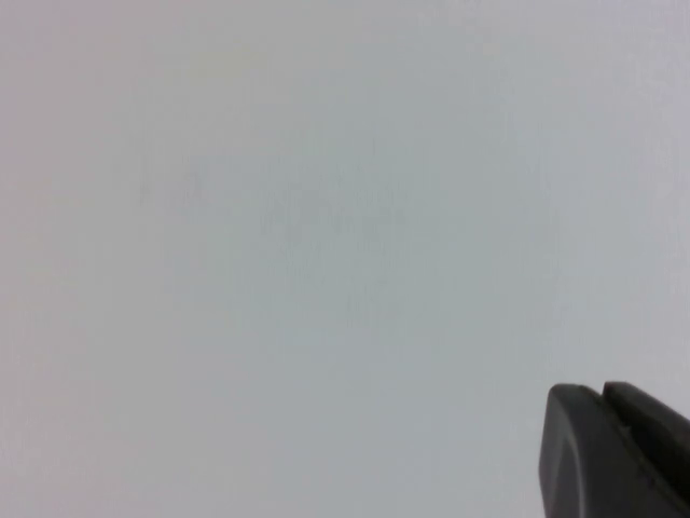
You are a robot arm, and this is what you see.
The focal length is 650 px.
> Estimate the distance from the camera to the surface at (639, 493). Report lengths in meters.
Its depth is about 0.077 metres.
> The surface at (639, 493) and the surface at (647, 445): distance (meters)?
They're about 0.017 metres apart.
> Is the surface at (654, 495) at less than 0.03 metres from the camera?
no
> Need depth of the surface at (604, 479) from the camera. Report lengths in meters.
I'd say 0.080 metres.
